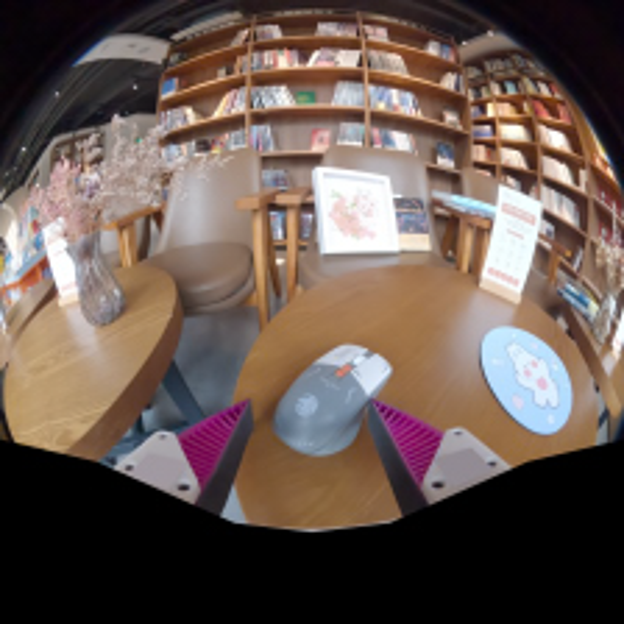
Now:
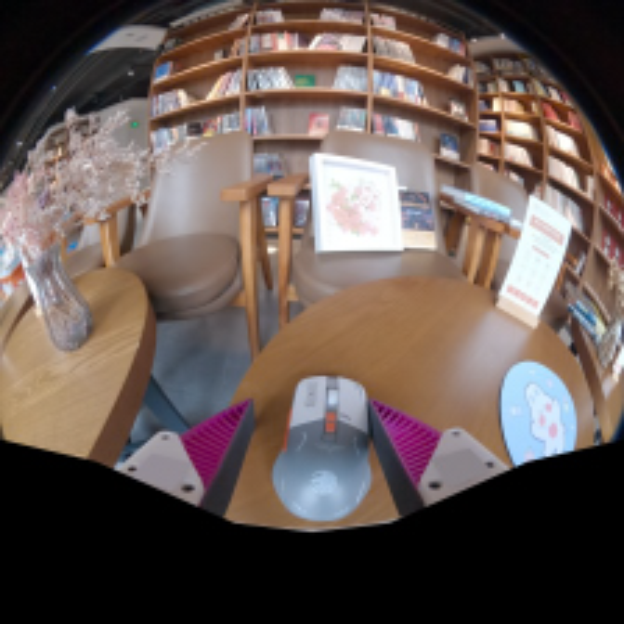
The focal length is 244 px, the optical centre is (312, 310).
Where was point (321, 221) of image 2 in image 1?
[324, 227]
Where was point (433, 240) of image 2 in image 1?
[427, 242]
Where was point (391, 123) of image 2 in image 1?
[388, 137]
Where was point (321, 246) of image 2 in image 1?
[325, 249]
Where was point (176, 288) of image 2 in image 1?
[195, 285]
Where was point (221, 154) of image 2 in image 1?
[232, 169]
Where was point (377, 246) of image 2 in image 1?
[375, 248]
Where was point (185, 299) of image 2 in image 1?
[202, 295]
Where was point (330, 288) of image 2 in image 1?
[332, 282]
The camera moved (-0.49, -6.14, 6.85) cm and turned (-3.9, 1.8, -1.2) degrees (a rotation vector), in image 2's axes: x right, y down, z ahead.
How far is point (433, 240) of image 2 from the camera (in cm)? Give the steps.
Match in image 1: (427, 242)
Lens distortion: too large to triangulate
Depth ≈ 74.2 cm
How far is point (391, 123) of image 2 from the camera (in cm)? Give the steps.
Match in image 1: (388, 137)
Lens distortion: too large to triangulate
Depth ≈ 122.0 cm
